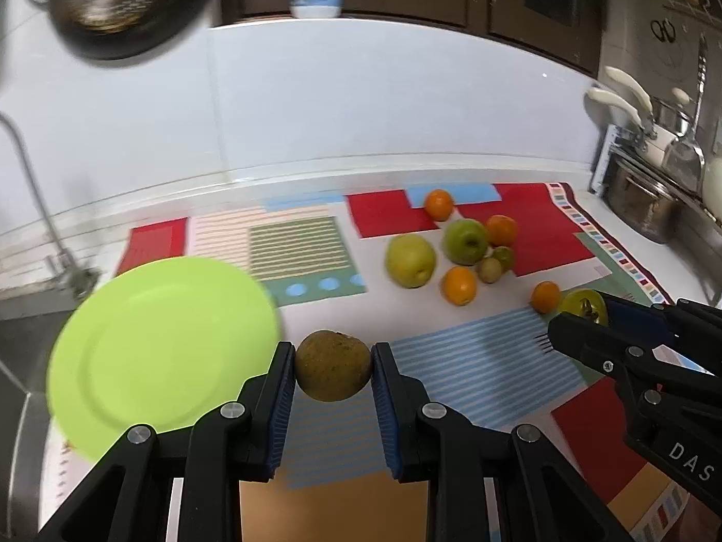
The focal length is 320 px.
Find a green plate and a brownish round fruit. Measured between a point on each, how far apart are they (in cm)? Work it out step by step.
Green plate: pixel (162, 345), depth ≈ 24.0 cm
Brownish round fruit: pixel (331, 366), depth ≈ 10.3 cm
Offset across the image ≈ 14.9 cm
Depth offset = 24.0 - 10.3 = 13.7 cm
Straight-line distance = √(offset across the image² + depth offset²) = √(14.9² + 13.7²) = 20.2 cm
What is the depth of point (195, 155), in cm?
35.4
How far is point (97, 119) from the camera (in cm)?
28.0
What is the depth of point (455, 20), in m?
0.348
